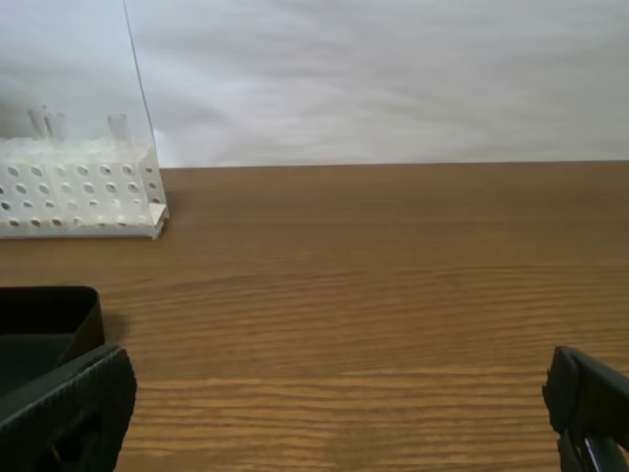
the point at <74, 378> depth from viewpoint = 8 centimetres
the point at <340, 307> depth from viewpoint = 37 centimetres
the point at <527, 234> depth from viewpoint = 46 centimetres
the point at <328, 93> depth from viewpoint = 58 centimetres
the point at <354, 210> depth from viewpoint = 52 centimetres
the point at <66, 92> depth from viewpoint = 57 centimetres
